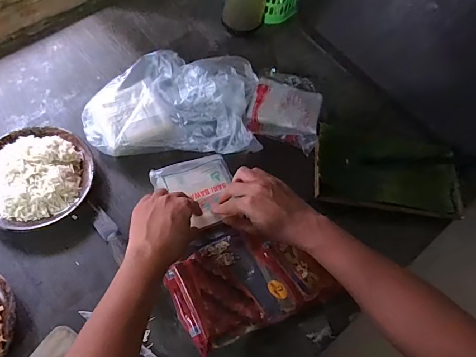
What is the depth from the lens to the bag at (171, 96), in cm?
60.2
